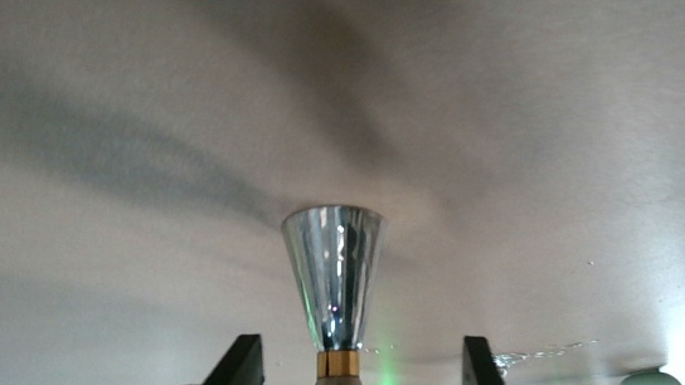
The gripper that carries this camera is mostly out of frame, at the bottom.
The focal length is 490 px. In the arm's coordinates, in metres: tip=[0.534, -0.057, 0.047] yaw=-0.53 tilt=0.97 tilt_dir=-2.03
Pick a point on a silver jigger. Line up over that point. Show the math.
Silver jigger: at (336, 268)
Spot straight below the gripper: (361, 375)
Offset right in the image: about -0.004 m
Offset up in the image: about 0.015 m
Image right, in the arm's axes = (cos(yaw), sin(yaw)) = (cos(-0.53), sin(-0.53)) = (0.863, -0.506)
Image up, in the arm's axes = (-sin(yaw), cos(yaw)) = (0.506, 0.863)
Move = offset right * image right + offset up * image up = -0.004 * (0.863, -0.506) + 0.015 * (0.506, 0.863) = (0.004, 0.015) m
New position = tip + move = (0.534, -0.057) + (0.004, 0.015) = (0.538, -0.042) m
Length of the move = sqrt(0.004^2 + 0.015^2) = 0.016 m
Lined up to begin with (within 0.02 m)? 0.016 < 0.02, so yes
